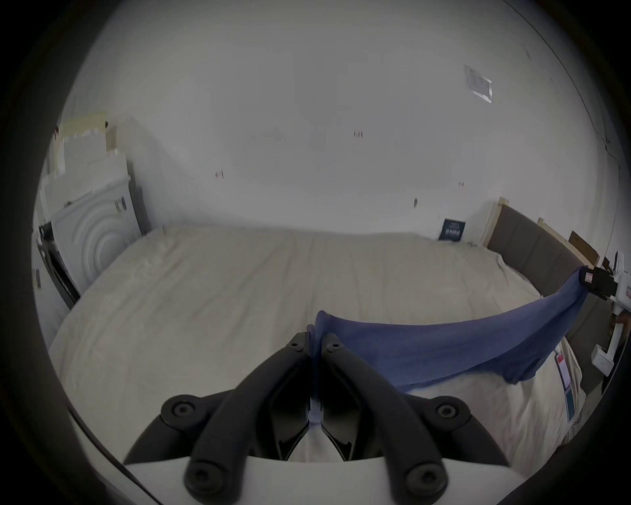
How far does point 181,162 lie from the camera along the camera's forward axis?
0.728 metres

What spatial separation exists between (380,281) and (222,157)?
2.821 feet

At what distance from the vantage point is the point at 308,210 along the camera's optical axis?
2.856 feet

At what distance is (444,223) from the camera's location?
880 millimetres

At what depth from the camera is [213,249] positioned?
2.159 ft

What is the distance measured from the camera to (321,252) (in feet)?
2.298

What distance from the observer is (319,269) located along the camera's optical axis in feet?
1.976

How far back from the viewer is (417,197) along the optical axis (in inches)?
32.28

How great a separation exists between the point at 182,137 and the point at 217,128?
22.1 cm

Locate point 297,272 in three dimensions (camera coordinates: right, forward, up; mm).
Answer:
(-58, 577, -61)

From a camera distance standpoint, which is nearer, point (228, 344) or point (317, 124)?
point (228, 344)

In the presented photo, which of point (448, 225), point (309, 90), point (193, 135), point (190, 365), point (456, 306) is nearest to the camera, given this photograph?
point (190, 365)

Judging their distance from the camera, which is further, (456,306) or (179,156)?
(179,156)

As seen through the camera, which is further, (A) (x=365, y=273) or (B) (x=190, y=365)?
(A) (x=365, y=273)

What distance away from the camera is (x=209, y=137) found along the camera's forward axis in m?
0.676

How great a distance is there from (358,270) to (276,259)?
28.2 cm

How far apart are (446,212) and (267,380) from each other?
3.661ft

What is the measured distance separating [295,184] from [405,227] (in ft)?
1.972

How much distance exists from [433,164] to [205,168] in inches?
43.97

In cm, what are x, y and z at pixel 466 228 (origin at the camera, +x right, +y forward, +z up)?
(91.8, 88.7, 15.3)

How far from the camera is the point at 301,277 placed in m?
0.558

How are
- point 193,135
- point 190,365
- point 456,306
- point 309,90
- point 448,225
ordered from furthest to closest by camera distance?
point 448,225, point 193,135, point 309,90, point 456,306, point 190,365

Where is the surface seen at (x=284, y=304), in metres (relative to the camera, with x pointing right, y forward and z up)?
(-0.080, 0.461, -0.131)
